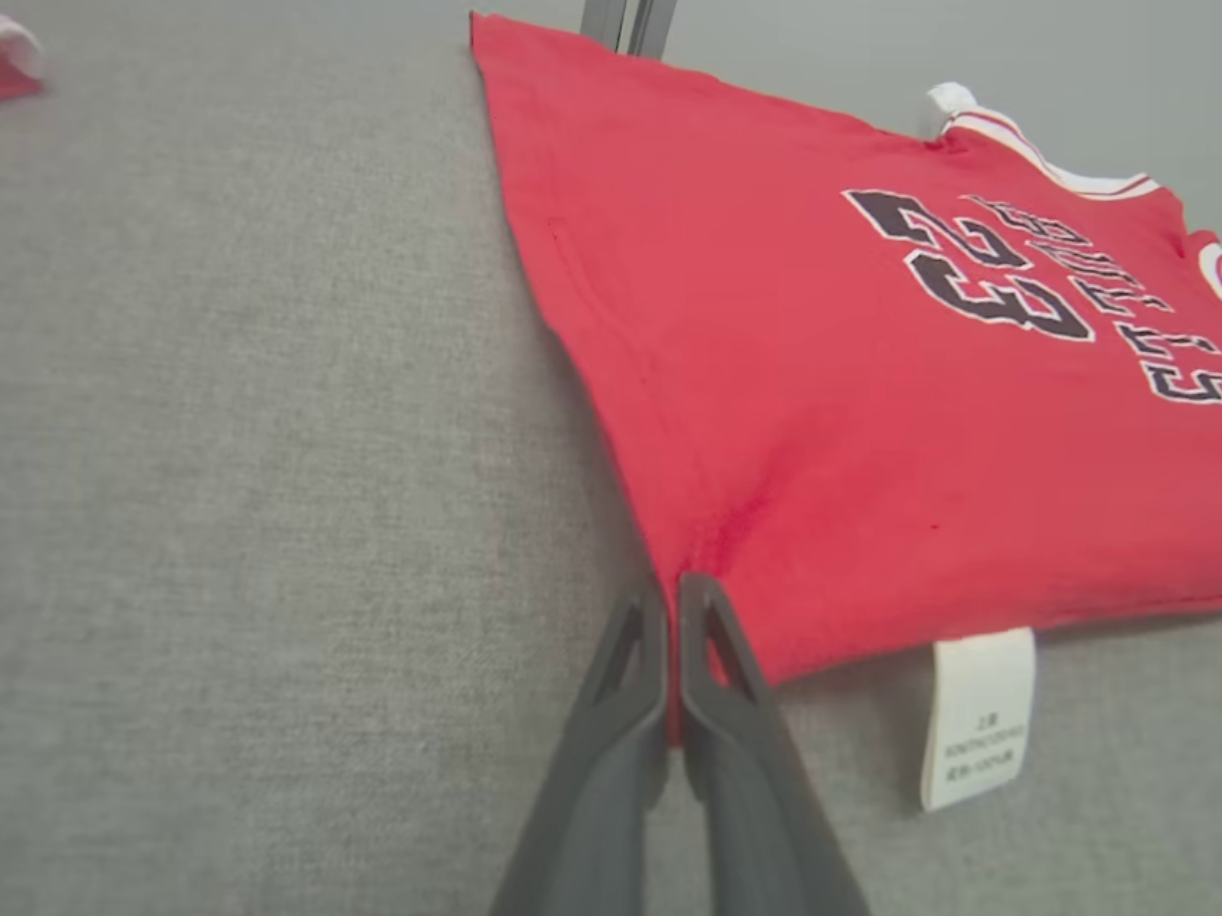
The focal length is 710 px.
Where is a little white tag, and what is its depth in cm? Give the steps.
Position in the image: (978, 716)
Edges: (972, 796), (986, 635)
Apparent span = sqrt((986 - 972)^2 + (796 - 635)^2) = 162 px
Actual span ≈ 2.9 cm
Depth = focal length * actual span / apparent span = 710 * 2.9 / 162 = 12.7 cm
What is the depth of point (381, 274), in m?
0.170
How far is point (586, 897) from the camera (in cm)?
6.2
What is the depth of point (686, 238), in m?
0.207
